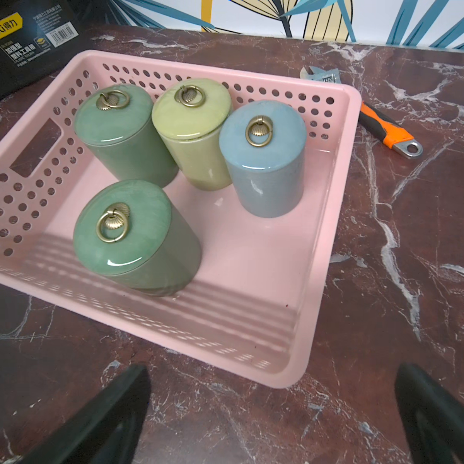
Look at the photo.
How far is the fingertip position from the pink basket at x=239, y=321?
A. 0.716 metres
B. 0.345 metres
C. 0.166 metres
C
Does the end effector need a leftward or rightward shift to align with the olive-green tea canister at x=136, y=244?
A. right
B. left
B
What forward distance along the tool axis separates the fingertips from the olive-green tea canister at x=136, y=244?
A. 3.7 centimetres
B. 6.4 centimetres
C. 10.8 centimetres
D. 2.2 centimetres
C
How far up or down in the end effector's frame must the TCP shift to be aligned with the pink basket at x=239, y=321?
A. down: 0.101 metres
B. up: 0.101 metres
A
